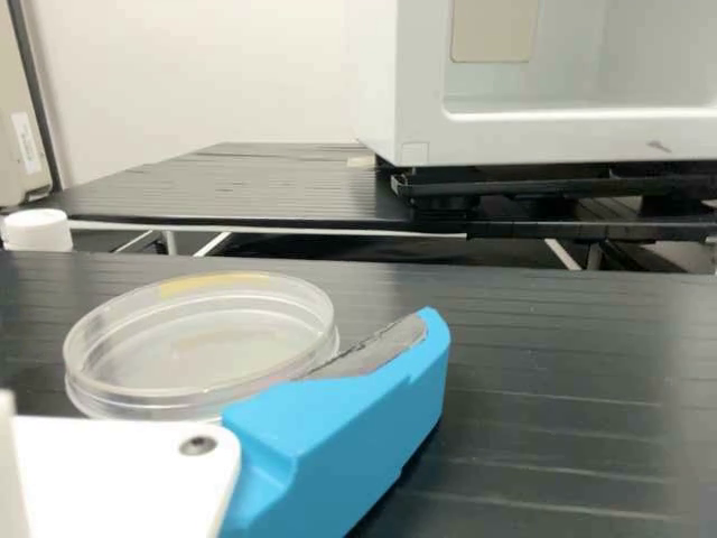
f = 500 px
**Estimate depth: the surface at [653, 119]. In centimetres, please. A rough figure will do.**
33

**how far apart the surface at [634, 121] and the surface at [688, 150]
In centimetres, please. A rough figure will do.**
4

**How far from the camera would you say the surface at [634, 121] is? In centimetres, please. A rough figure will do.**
34

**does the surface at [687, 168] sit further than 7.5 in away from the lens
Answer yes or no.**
yes

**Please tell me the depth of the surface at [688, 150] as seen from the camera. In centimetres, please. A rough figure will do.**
34

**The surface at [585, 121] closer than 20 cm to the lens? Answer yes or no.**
no

